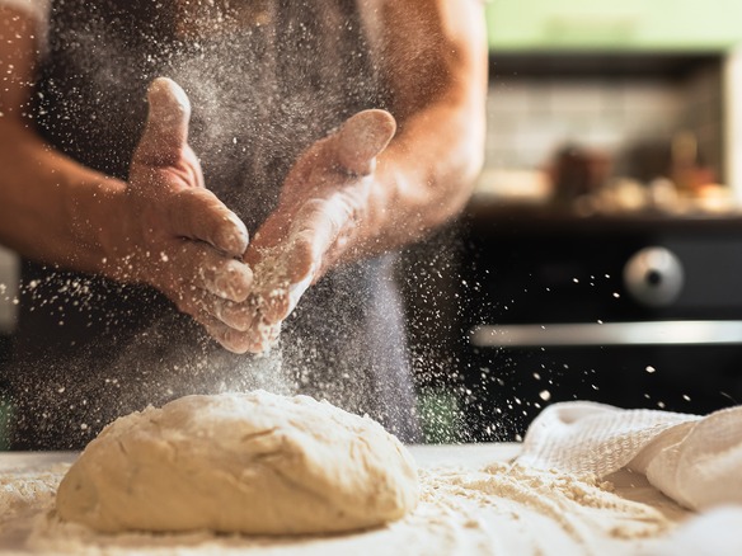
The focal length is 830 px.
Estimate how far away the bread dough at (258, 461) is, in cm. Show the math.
Edge pixels: (59, 482), (418, 480)
Actual size ≈ 30.0 cm
Apparent size = √((418 − 59)² + (482 − 480)²) = 359 px
Depth = focal length × actual size / apparent size = 830 × 30.0 / 359 = 69.4 cm
